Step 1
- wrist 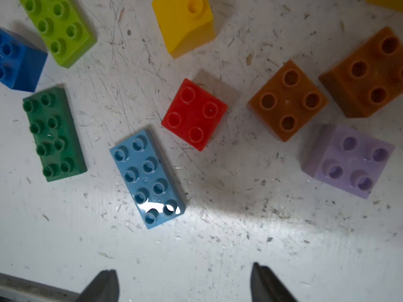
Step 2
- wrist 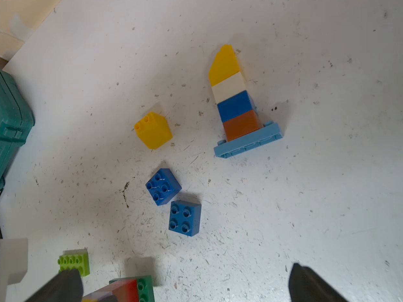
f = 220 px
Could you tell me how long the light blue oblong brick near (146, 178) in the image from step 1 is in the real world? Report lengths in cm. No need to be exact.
Looks like 6 cm.
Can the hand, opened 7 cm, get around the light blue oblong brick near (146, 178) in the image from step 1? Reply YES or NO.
YES
